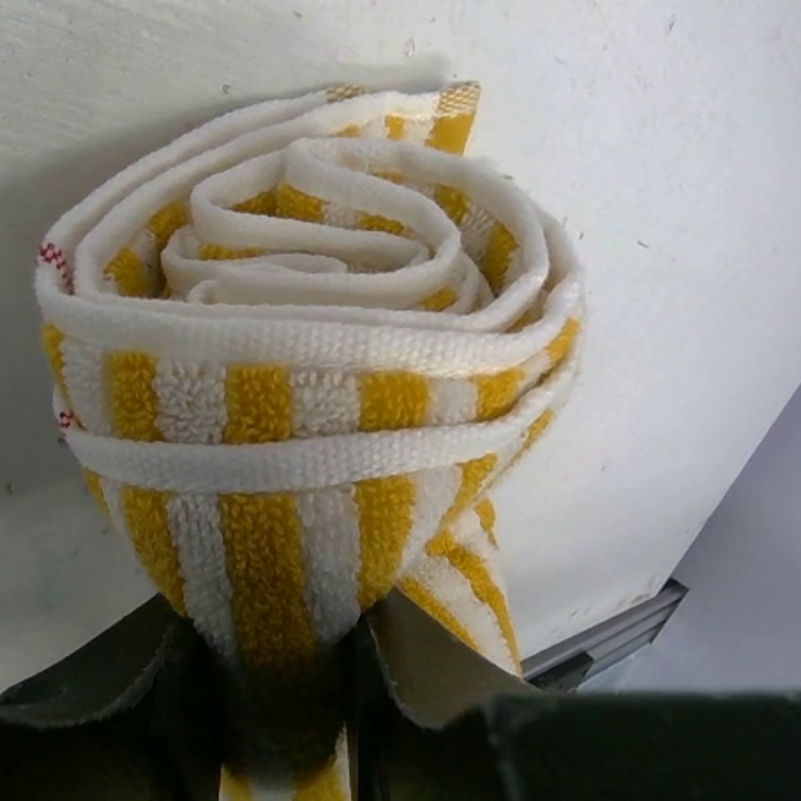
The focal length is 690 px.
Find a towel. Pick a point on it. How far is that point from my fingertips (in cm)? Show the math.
Where the fingertips would meet: pixel (291, 543), depth ≈ 14.8 cm
Towel: pixel (311, 316), depth ≈ 8.6 cm
Forward = object depth - fingertip depth = 8.6 - 14.8 = -6.2 cm
Right of the fingertips ≈ 0.6 cm
Down from the fingertips ≈ -3.8 cm
Distance = √(forward² + right² + down²) = √((-6.2)² + 0.6² + (-3.8)²) = 7.3 cm
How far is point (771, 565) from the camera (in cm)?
63.9
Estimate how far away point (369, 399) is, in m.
0.089
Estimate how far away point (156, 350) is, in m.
0.086
